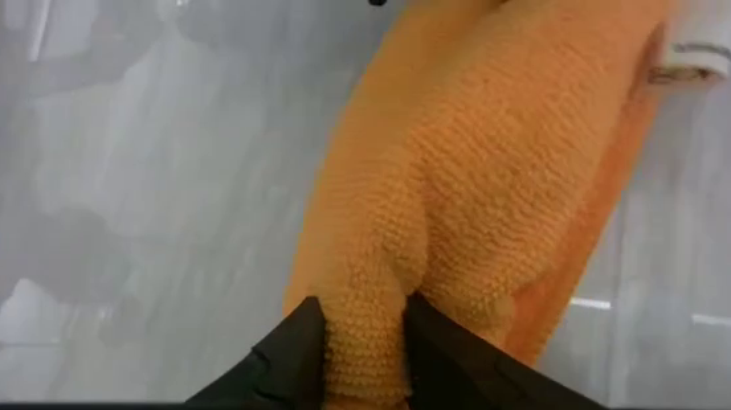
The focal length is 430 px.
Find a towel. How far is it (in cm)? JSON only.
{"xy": [473, 176], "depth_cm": 9.5}
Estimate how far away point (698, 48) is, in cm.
9.8
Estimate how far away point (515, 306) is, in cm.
10.0
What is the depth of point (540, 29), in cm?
9.6
